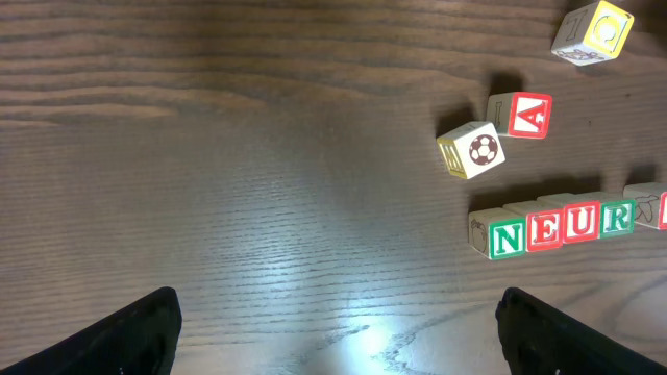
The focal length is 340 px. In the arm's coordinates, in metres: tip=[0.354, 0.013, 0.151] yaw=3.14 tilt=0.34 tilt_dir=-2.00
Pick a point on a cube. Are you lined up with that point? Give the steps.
Cube: pixel (596, 26)
Going straight down, the gripper lands at: (303, 202)
Error right in the image ≈ 0.196 m
Error up in the image ≈ 0.124 m
Image right, in the arm's axes = (cos(yaw), sin(yaw)) = (cos(3.14), sin(3.14)) = (-1.000, 0.002)
Image up, in the arm's axes = (-sin(yaw), cos(yaw)) = (-0.002, -1.000)
Move = error right × image right + error up × image up = 0.196 × (-1.000, 0.002) + 0.124 × (-0.002, -1.000) = (-0.196, -0.124) m
Target = tip + move = (0.354, 0.013) + (-0.196, -0.124) = (0.158, -0.111) m
Distance to move = √((-0.196)² + (-0.124)²) = 0.232 m
Lined up (within 0.02 m)? 0.232 ≥ 0.02, so no
